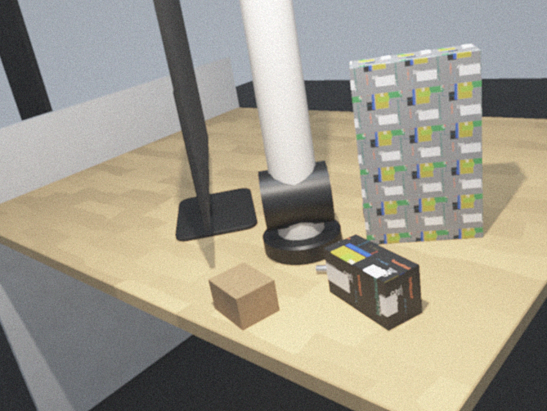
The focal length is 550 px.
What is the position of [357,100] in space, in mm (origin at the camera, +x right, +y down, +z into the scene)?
(130, -163, 853)

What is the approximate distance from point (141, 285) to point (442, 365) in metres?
0.523

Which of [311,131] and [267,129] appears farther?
[311,131]

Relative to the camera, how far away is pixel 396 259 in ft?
2.440

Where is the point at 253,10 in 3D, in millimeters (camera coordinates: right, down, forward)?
(-30, -292, 818)

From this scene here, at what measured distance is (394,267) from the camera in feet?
2.385

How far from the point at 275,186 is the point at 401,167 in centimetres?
20.6

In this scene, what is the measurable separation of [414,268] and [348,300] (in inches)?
4.67

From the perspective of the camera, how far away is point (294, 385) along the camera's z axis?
70.47 inches

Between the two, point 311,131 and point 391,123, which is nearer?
point 391,123

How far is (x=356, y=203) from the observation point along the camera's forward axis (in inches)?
44.23

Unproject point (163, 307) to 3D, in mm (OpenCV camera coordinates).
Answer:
(-176, 163, 870)

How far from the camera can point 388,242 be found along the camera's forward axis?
945mm

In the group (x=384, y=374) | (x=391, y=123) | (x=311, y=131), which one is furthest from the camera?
(x=311, y=131)

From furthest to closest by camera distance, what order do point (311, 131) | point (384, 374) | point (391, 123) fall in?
1. point (311, 131)
2. point (391, 123)
3. point (384, 374)

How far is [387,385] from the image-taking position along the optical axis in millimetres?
640

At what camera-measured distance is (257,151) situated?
156.5 centimetres

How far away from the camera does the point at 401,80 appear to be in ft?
2.728

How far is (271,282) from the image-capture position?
2.584 ft

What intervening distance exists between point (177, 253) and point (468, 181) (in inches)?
20.99

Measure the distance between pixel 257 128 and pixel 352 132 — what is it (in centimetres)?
34.8

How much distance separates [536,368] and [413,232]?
3.478 ft
